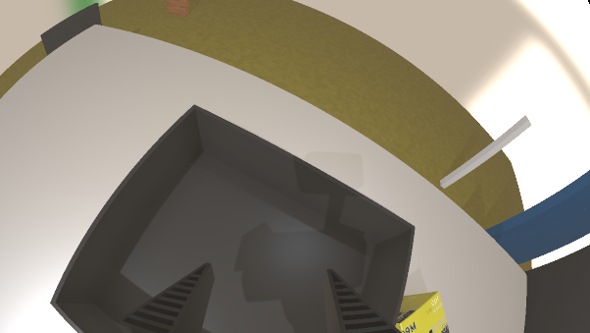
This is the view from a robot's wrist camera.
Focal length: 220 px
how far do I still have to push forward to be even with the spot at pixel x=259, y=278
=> Looks like 6 centimeters.
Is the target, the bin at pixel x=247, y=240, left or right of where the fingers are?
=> Pretty sure it's left.
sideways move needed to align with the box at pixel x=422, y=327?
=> 15 centimeters right or so.
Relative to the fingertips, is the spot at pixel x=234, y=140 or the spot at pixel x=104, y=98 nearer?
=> The spot at pixel x=234, y=140 is closer.
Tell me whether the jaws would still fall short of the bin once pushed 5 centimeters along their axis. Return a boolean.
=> true
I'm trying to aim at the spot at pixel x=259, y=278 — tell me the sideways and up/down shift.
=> Just 2 centimeters left and 7 centimeters down.
